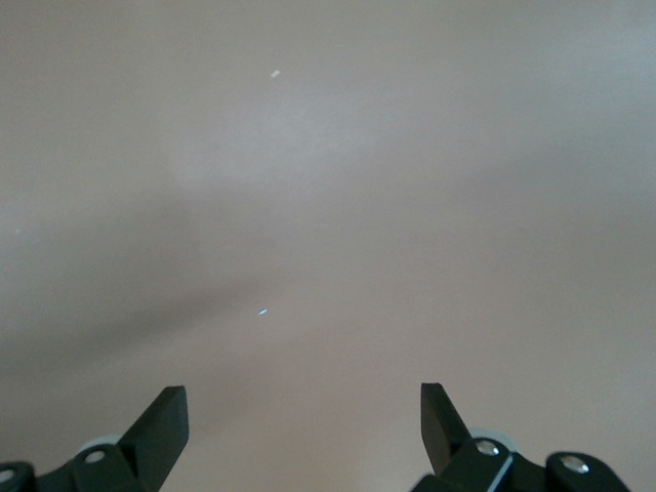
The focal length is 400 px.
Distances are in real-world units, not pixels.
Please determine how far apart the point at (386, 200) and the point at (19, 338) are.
~18.7 inches
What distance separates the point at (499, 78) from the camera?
~21.3 inches
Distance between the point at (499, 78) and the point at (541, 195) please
~7.1 inches
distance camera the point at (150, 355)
~19.4 inches
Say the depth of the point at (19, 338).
~17.9 inches
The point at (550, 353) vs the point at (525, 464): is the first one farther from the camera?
Yep
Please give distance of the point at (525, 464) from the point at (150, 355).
~19.0 inches
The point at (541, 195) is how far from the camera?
~23.2 inches
